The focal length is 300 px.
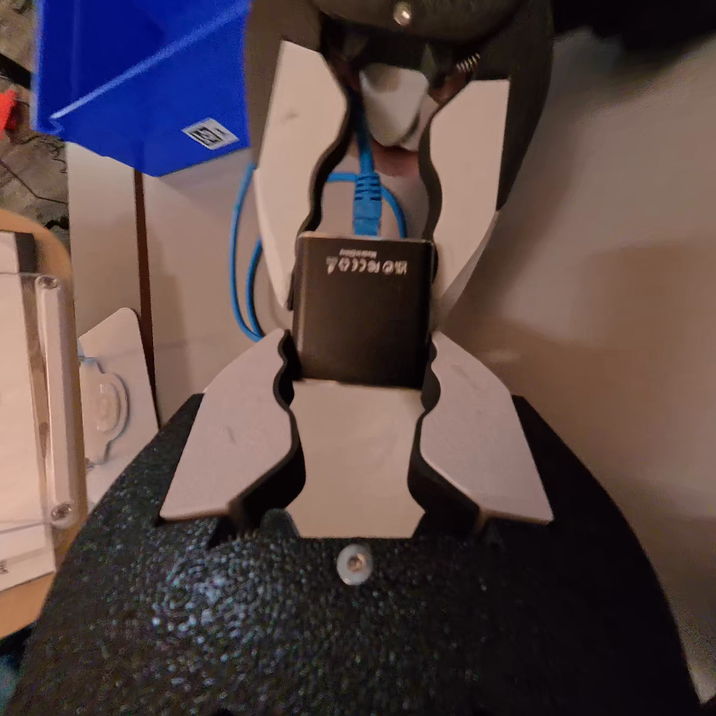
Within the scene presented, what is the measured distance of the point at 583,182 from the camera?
7.50 inches

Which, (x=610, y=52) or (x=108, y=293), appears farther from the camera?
(x=108, y=293)

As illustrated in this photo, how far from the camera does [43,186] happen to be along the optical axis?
6.621ft

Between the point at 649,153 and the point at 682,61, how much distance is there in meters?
0.051

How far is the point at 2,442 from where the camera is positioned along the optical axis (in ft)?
0.751

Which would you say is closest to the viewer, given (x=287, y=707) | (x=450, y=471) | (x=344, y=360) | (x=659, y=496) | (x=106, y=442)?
(x=287, y=707)

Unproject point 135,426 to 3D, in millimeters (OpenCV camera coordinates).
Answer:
(-270, 83, 365)

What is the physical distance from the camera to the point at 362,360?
0.369ft

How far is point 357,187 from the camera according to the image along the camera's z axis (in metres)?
0.122

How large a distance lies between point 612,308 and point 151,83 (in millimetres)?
359

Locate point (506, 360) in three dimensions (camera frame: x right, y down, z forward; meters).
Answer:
(0.102, 0.002, 0.206)

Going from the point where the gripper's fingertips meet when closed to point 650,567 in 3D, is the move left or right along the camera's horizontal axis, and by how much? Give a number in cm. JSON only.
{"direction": "right", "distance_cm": 5.1}

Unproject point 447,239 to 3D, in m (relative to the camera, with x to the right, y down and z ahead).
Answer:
(0.036, -0.047, 0.120)

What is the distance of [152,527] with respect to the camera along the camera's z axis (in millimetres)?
58

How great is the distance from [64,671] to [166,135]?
38.4 cm

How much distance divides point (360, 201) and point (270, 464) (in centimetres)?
10.4

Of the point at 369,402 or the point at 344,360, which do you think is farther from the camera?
the point at 369,402

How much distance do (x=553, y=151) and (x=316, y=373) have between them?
8.64 inches

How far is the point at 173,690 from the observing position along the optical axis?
0.122 ft

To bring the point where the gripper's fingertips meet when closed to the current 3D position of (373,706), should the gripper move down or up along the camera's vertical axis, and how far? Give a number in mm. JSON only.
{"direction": "down", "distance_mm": 53}

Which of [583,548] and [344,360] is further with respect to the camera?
[344,360]

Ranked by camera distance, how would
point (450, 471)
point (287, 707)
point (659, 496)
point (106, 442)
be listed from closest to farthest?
point (287, 707) → point (450, 471) → point (659, 496) → point (106, 442)

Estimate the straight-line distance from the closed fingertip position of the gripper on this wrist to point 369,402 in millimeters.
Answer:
115

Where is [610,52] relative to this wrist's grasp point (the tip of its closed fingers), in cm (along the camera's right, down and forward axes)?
(15.7, -17.8, 4.3)

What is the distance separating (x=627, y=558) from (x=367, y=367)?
80 millimetres

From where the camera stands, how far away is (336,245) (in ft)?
0.368

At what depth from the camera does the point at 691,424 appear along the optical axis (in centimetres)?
16.7
